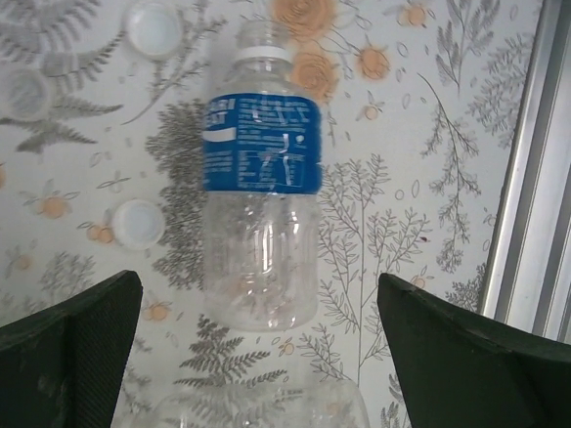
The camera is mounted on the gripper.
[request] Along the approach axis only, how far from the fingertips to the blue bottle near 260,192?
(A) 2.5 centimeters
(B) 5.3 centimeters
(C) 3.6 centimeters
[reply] (B) 5.3 centimeters
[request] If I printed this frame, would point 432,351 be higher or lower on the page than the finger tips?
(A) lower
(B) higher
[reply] (A) lower
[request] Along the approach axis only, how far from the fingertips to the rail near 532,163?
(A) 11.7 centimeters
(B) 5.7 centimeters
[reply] (A) 11.7 centimeters
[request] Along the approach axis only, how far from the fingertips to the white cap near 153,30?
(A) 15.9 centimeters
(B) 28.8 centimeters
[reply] (A) 15.9 centimeters
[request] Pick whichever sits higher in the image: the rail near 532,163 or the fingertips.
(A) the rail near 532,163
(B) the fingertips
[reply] (A) the rail near 532,163
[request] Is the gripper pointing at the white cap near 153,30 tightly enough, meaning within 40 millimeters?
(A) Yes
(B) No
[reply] (B) No
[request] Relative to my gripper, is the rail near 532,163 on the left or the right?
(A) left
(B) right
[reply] (B) right
